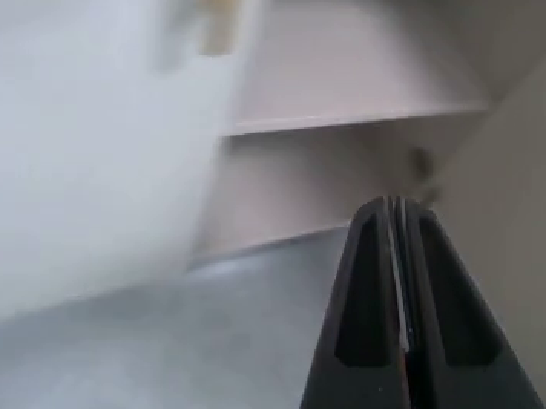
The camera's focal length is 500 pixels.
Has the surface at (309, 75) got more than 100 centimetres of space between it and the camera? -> No
